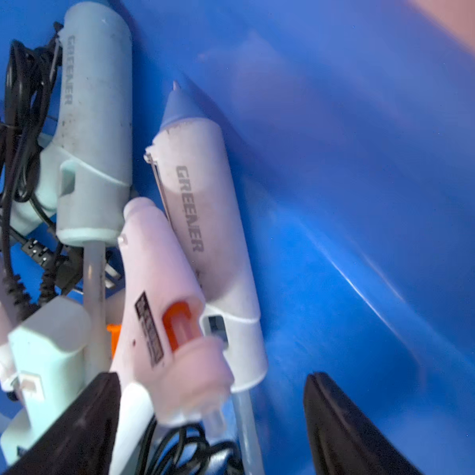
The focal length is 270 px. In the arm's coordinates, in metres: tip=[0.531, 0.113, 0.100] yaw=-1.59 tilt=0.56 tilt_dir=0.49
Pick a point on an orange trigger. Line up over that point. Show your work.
Orange trigger: pixel (167, 313)
Where the gripper would land: (218, 388)
Error right in the image ≈ -0.021 m
Error up in the image ≈ 0.024 m
Image right, in the arm's axes = (cos(yaw), sin(yaw)) = (cos(-1.59), sin(-1.59)) = (-0.019, -1.000)
Image up, in the arm's axes = (-sin(yaw), cos(yaw)) = (1.000, -0.019)
Move = error right · image right + error up · image up = -0.021 · (-0.019, -1.000) + 0.024 · (1.000, -0.019) = (0.024, 0.021) m
Goal = tip + move = (0.531, 0.113) + (0.024, 0.021) = (0.555, 0.134) m
Length of the move = √(0.024² + 0.021²) = 0.032 m
Lined up already (within 0.02 m)? 0.032 ≥ 0.02, so no
